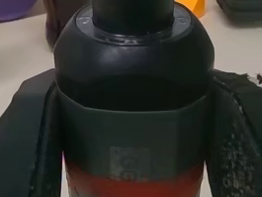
**What depth does the camera see the electric screwdriver @ (133,133) at in mm?**
79 mm.

**Determine the distance from point (100,9) to the electric screwdriver @ (133,133). In mm, please.**
26 mm.

**What's the distance to point (31,117) from the camera position in mm?**
73 mm.

**Estimate depth: point (215,139). In mm, please.**
88 mm.

**distance from camera to point (166,152) in mm?**
83 mm.

